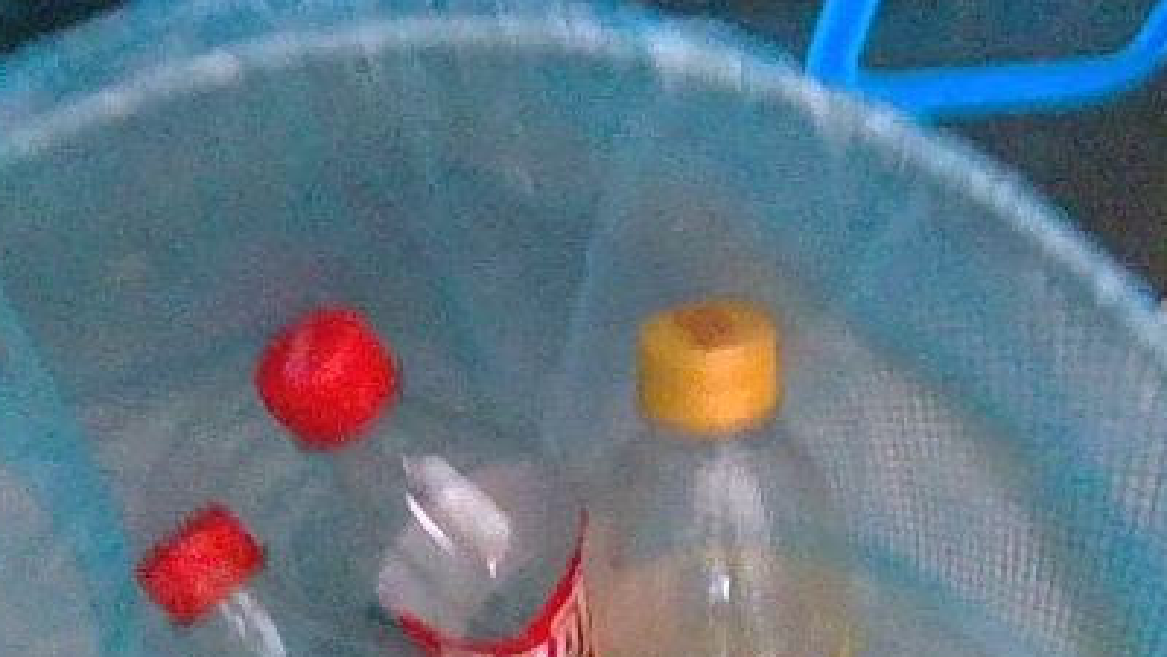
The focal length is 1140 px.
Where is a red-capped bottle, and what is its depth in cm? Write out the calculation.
Position in the image: (465, 532)
Edge pixels: (363, 593), (510, 442)
Apparent span = √((510 − 363)² + (593 − 442)²) = 211 px
Actual span ≈ 5.8 cm
Depth = focal length × actual span ÷ apparent span = 1140 × 5.8 ÷ 211 = 31.3 cm
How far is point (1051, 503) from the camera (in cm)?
20.5
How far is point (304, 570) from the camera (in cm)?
31.8
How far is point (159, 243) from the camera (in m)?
0.226
